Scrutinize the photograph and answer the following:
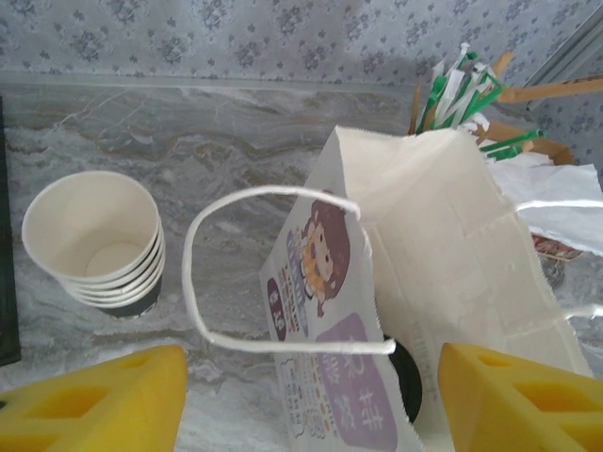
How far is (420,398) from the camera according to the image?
322 millimetres

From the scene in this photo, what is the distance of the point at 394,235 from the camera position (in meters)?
0.378

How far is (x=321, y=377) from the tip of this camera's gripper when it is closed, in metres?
0.190

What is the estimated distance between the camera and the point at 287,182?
0.545 metres

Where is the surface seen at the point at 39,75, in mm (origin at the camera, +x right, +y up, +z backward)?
(-385, 218, -527)

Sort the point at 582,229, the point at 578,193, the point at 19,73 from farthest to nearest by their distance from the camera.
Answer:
the point at 578,193
the point at 582,229
the point at 19,73

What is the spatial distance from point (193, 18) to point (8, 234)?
14.61 inches

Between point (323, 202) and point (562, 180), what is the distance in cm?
57.5

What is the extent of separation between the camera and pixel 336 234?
0.234 meters

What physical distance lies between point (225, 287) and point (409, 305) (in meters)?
0.216

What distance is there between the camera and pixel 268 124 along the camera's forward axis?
586 millimetres

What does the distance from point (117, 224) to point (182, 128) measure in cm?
25.0

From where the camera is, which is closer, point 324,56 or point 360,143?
point 360,143

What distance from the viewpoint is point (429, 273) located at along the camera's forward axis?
1.099 ft

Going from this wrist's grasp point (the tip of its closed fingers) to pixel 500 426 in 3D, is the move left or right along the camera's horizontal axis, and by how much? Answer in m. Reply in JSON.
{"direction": "right", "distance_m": 0.033}

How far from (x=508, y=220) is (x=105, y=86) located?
1.846 feet

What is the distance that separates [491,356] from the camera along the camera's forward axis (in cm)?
8.2

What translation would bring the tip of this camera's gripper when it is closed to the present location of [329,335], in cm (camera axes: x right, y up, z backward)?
(1.4, -3.9, -15.6)

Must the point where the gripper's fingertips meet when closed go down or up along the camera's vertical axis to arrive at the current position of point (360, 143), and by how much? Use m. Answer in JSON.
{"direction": "up", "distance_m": 0.091}

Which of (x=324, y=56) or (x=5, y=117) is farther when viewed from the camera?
(x=324, y=56)

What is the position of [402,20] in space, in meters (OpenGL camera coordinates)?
(0.161, 0.345, -0.612)

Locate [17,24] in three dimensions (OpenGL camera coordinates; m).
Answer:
(-0.376, 0.264, -0.477)

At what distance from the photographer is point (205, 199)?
1.631ft

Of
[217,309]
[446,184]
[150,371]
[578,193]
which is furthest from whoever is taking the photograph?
[578,193]

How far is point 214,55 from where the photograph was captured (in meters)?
0.586

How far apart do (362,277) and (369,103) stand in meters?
0.540

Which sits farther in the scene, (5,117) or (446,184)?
(5,117)
